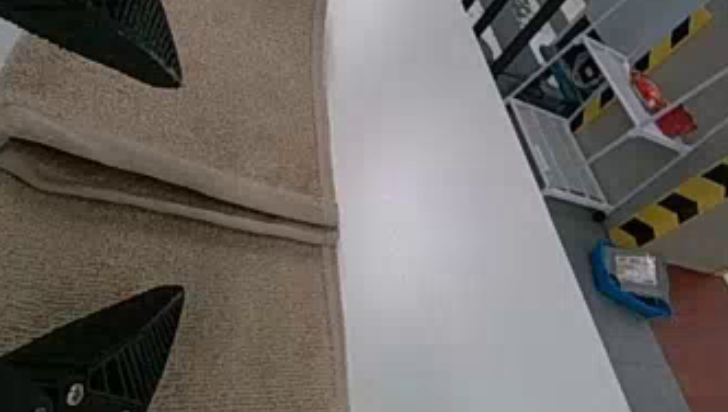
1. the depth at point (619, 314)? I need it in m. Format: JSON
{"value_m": 1.813}
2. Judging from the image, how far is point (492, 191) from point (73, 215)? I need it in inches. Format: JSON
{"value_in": 11.3}
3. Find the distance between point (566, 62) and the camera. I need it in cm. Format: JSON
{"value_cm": 252.2}
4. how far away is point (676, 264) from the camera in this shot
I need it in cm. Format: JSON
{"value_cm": 222.2}
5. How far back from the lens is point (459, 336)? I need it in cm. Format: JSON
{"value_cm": 27.9}
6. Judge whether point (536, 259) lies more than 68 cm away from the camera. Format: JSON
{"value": false}
